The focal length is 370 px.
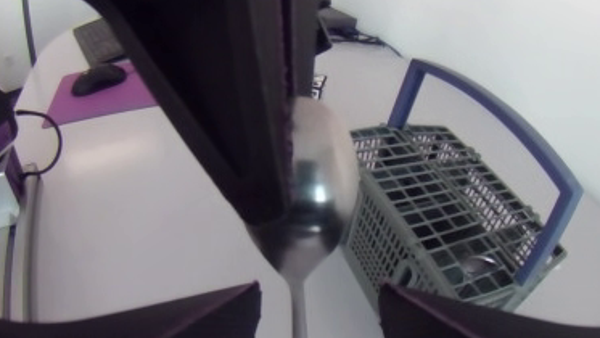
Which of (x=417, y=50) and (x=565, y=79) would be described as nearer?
(x=565, y=79)

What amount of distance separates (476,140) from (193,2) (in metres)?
0.676

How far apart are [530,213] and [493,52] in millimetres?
574

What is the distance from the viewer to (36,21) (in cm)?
207.2

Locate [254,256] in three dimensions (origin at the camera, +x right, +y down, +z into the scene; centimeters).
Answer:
(-4.9, 9.4, 38.6)

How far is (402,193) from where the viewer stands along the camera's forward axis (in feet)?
1.017

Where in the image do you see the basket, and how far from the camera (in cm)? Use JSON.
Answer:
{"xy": [462, 214], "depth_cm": 29.1}

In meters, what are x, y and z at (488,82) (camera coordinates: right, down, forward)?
(0.436, -0.210, 0.763)

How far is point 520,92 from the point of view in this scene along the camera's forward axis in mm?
689

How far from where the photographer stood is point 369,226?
0.334 metres

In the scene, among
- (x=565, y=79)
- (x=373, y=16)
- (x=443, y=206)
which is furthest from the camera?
(x=373, y=16)

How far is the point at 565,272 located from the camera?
397 mm

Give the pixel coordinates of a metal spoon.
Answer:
(312, 200)

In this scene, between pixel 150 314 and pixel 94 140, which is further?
pixel 94 140

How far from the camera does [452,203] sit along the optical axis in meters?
0.301

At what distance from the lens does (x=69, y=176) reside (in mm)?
459

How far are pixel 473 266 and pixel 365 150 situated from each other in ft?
0.543

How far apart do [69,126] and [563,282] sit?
2.690ft

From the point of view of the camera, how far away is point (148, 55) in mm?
81
